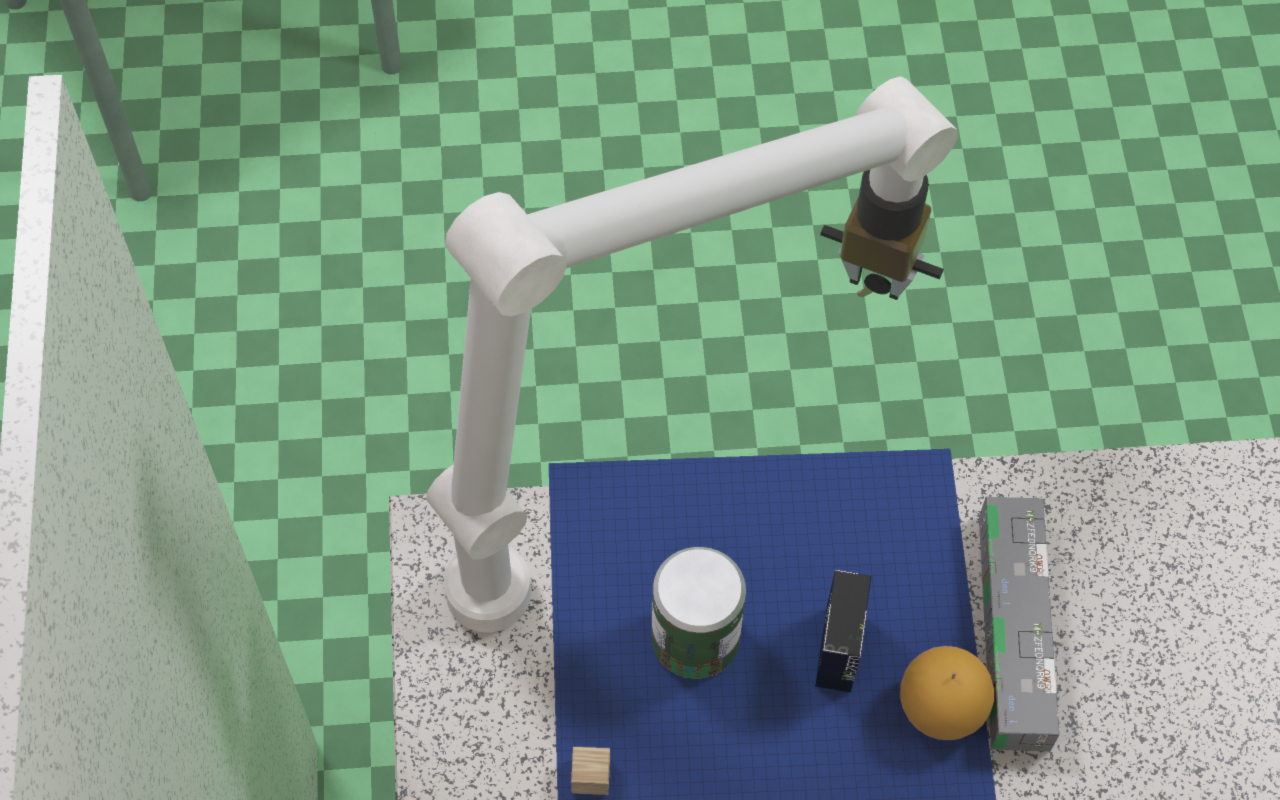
the can at pixel (697,612) distance from viewpoint: 5.4 feet.
farther one between pixel (921,646) and pixel (1157,346): Pixel (1157,346).
measured depth of pixel (944,706): 5.5 feet.
the box at pixel (843,631) depth from viewpoint: 5.5 feet.
the block at pixel (590,770) distance to camera: 5.5 feet.
pixel (775,623) vs pixel (310,453) farther: Pixel (310,453).
